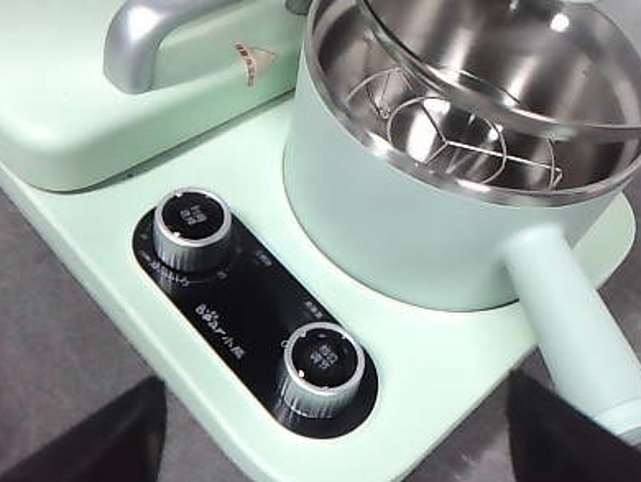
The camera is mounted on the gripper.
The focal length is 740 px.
Question: The spot at pixel (630, 166) from the spot at pixel (5, 449), distance?
1: 285 mm 2: 130 mm 3: 60 mm
Answer: 1

Question: Say which is nearer to the lens: the spot at pixel (630, 166) or the spot at pixel (618, 319).
1: the spot at pixel (630, 166) 2: the spot at pixel (618, 319)
Answer: 1

Question: please estimate depth for the spot at pixel (168, 264)
1: 511 mm 2: 131 mm 3: 325 mm 4: 206 mm
Answer: 3

Question: Estimate the true distance between the spot at pixel (229, 35) and the spot at pixel (359, 338).
1: 163 mm 2: 91 mm 3: 51 mm 4: 28 mm
Answer: 1

Question: What is the depth value of the spot at pixel (5, 449)?
1: 105 mm 2: 60 mm 3: 324 mm 4: 185 mm
Answer: 3

Question: I'd like the distance from the camera to the spot at pixel (359, 338).
1: 324 mm 2: 186 mm
Answer: 1

Question: Length of the straight line joining the spot at pixel (168, 264) and the spot at pixel (234, 48)?
1: 173 mm 2: 77 mm 3: 115 mm 4: 51 mm
Answer: 3

